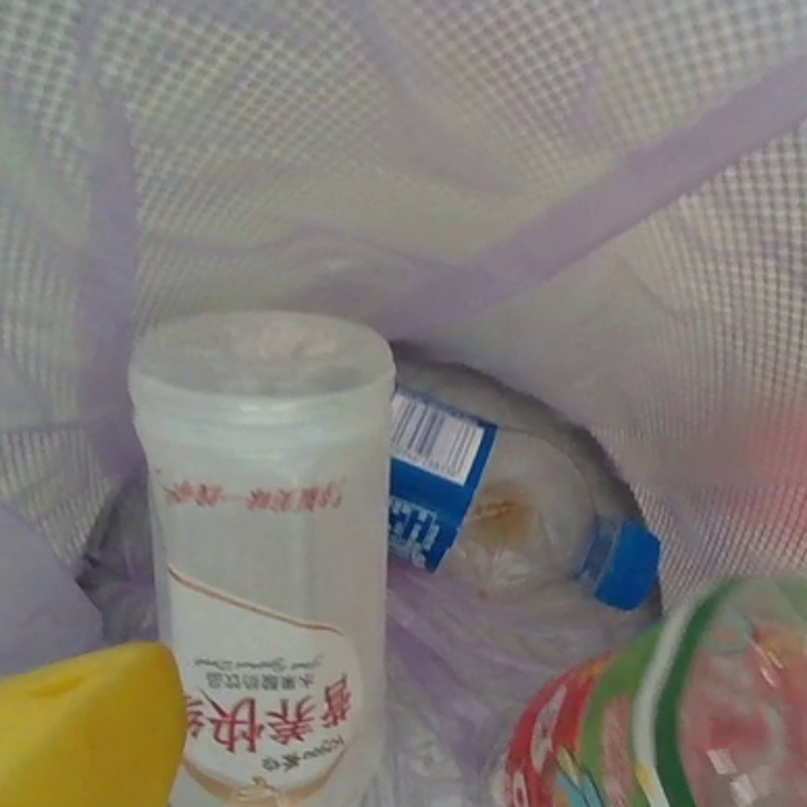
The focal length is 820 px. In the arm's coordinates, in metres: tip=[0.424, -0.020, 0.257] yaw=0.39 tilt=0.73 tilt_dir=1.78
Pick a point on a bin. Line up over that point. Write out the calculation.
Bin: pixel (552, 125)
Going straight down, the gripper lands at: (428, 622)
Offset right in the image ≈ 0.011 m
Offset up in the image ≈ 0.092 m
Image right, in the arm's axes = (cos(yaw), sin(yaw)) = (cos(0.39), sin(0.39)) = (0.925, 0.380)
Image up, in the arm's axes = (-sin(yaw), cos(yaw)) = (-0.380, 0.925)
Move = offset right × image right + offset up × image up = 0.011 × (0.925, 0.380) + 0.092 × (-0.380, 0.925) = (-0.025, 0.089) m
New position = tip + move = (0.424, -0.020) + (-0.025, 0.089) = (0.399, 0.069) m
Distance to move = √((-0.025)² + 0.089²) = 0.092 m
Lined up before the move (within 0.02 m)? 0.092 ≥ 0.02, so no
